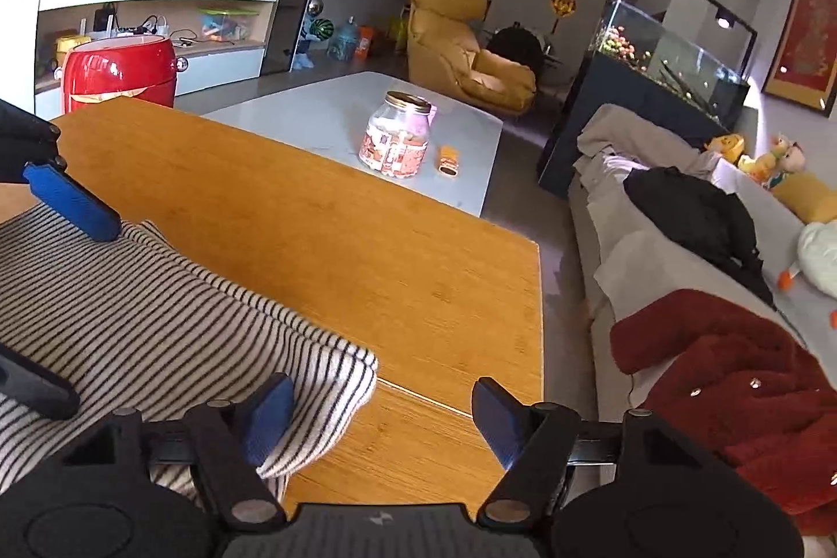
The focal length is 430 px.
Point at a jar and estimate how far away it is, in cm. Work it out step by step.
Location: (393, 148)
Edge pixels: (367, 125), (427, 143)
Apparent size = √((427 - 367)² + (143 - 125)²) = 63 px
Actual size ≈ 11.4 cm
Depth = focal length × actual size / apparent size = 430 × 11.4 / 63 = 77.8 cm
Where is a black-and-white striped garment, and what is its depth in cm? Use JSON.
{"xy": [134, 323], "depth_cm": 15.2}
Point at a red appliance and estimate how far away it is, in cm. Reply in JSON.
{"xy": [140, 67], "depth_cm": 64.4}
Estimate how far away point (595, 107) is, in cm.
198.4
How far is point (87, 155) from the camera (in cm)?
34.2
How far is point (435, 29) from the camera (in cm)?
226.0
